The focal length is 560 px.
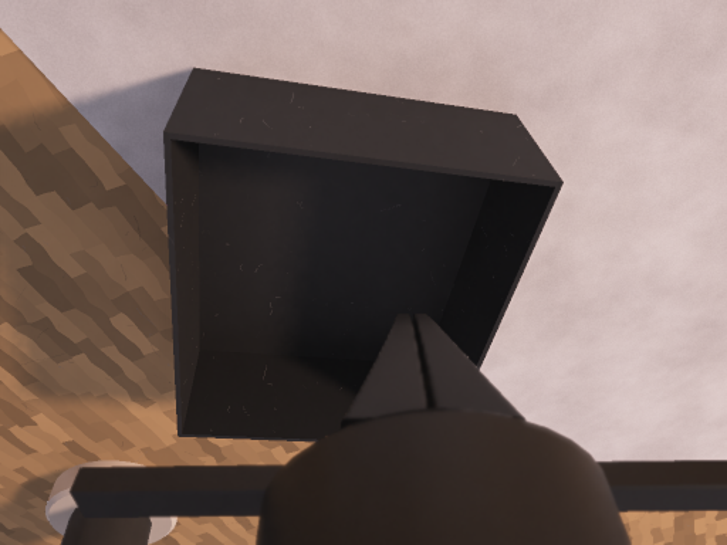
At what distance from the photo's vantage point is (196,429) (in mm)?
285

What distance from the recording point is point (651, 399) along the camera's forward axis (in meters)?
0.40

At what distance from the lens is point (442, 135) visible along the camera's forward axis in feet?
0.72

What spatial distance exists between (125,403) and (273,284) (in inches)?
5.54

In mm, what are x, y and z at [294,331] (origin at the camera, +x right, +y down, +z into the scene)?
(-40, 34, 323)

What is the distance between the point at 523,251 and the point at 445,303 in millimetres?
95

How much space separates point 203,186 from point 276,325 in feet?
0.31

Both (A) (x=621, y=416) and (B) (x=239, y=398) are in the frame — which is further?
(A) (x=621, y=416)

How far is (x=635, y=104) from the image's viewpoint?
0.25m

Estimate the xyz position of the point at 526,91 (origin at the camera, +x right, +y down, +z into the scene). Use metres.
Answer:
(0.071, -0.079, 0.246)

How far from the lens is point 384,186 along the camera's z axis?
10.51 inches

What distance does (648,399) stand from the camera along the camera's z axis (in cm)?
39.4

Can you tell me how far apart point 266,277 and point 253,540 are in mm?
294

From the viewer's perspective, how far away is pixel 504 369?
363 mm

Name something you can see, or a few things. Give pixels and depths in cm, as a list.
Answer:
- bin [332, 241]: 28.5 cm

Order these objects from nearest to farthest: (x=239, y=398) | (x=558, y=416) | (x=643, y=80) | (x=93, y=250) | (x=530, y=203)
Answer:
(x=530, y=203)
(x=643, y=80)
(x=93, y=250)
(x=239, y=398)
(x=558, y=416)

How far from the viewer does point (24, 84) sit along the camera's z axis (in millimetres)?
229

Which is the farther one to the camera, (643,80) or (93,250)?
(93,250)
